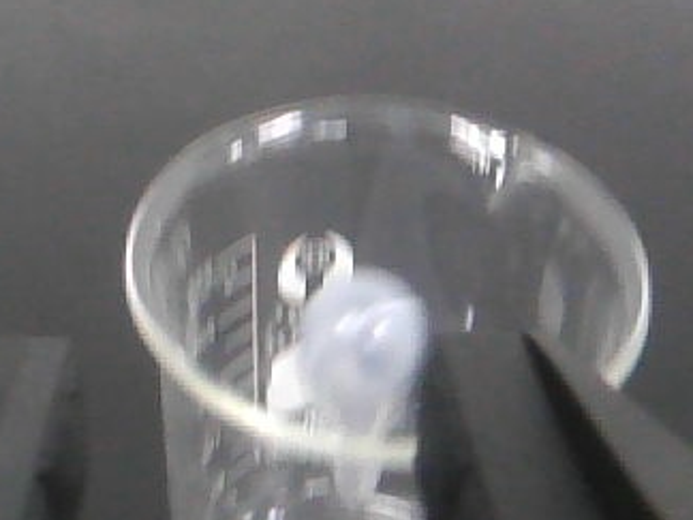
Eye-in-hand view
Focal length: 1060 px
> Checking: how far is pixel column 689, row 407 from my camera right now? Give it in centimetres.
27.0
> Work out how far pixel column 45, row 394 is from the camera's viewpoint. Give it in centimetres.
10.0
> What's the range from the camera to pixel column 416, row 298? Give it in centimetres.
20.7
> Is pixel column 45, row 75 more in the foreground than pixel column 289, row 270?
no
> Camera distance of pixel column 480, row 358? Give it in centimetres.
10.6
